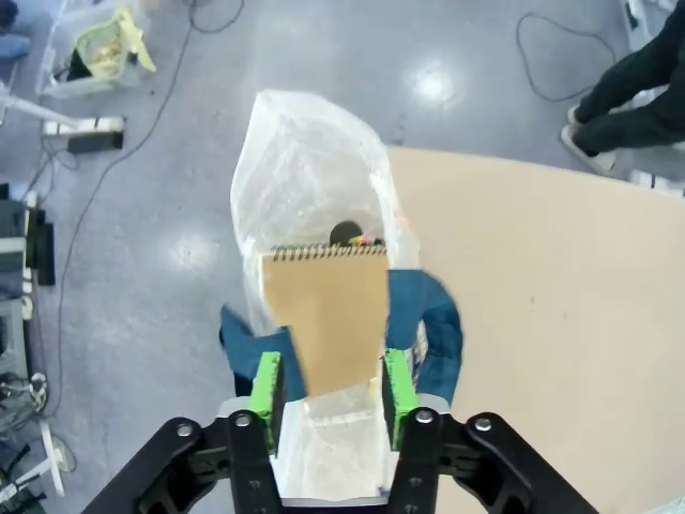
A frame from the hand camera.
Give me the depth of point 59,477. (Unit: feet)
=> 5.2
Give me the depth of point 446,129. (Unit: feet)
=> 4.3
Give me the depth of point 510,28. (Unit: feet)
=> 4.1
Give me the depth of point 161,350. (Unit: feet)
=> 4.9
Give me the depth of point 28,119. (Unit: feet)
=> 4.9
Give me the depth of point 119,343. (Unit: feet)
=> 5.0
How far does point 113,150 lie from the point of view of this shot, in feet?
=> 4.8
Using depth, how far is point 446,129 from point 59,477, in feet?
=> 8.8
